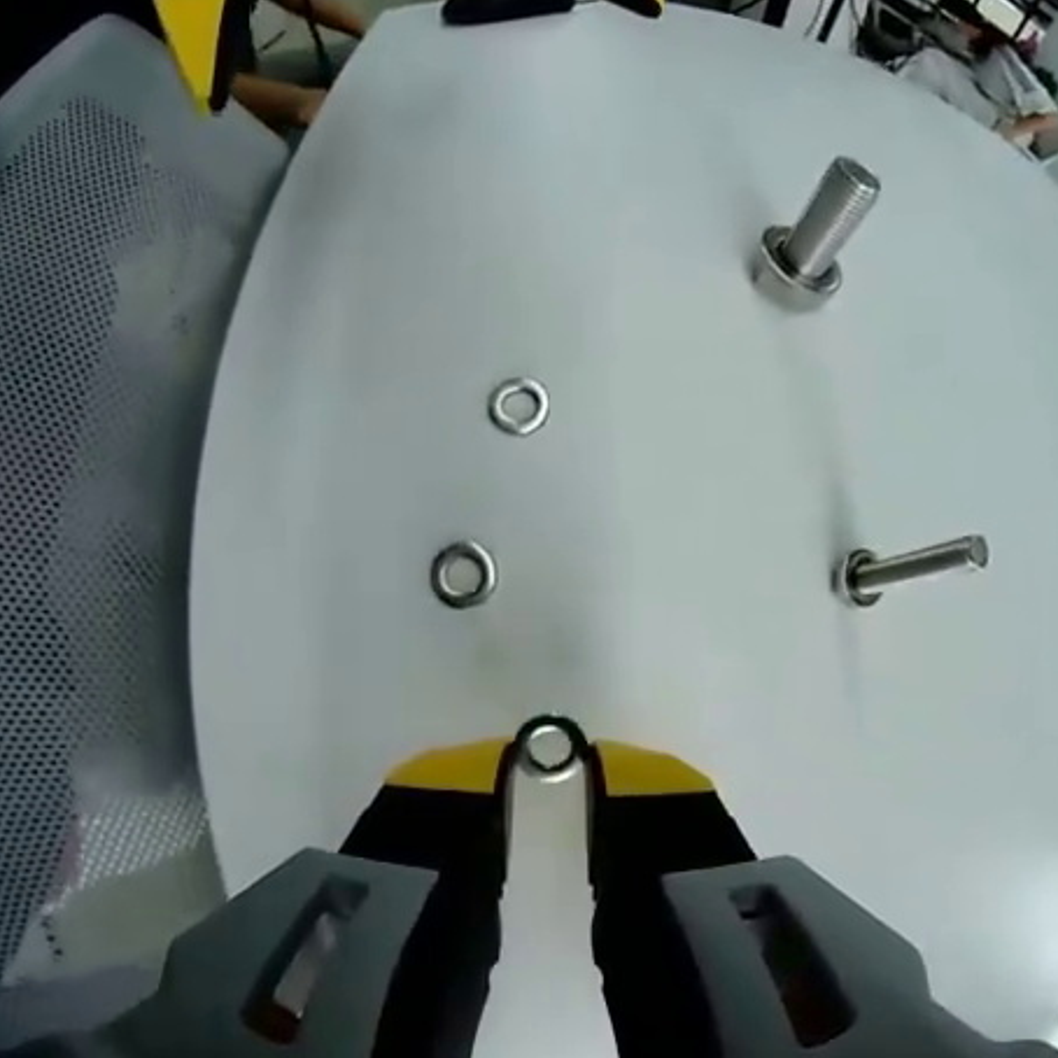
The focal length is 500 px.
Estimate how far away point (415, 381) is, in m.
0.153
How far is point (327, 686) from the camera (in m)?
0.134
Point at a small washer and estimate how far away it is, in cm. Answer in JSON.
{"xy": [520, 388], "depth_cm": 15.2}
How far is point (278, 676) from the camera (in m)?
0.134
